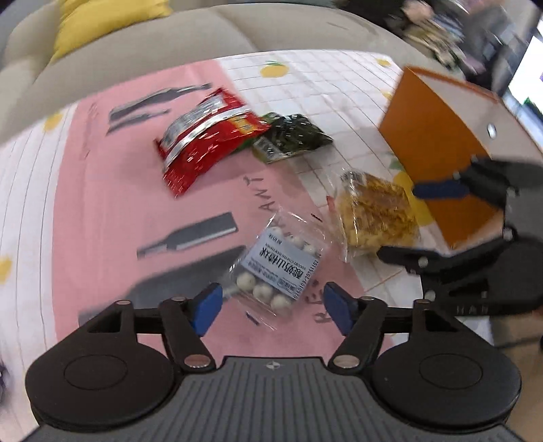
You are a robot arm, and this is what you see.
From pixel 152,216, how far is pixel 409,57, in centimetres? 94 centimetres
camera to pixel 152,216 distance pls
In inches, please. About 9 inches from the camera.
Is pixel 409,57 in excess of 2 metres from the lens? No.
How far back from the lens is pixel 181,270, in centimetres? Roughly 21 centimetres.
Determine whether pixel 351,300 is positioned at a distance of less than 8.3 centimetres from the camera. No.
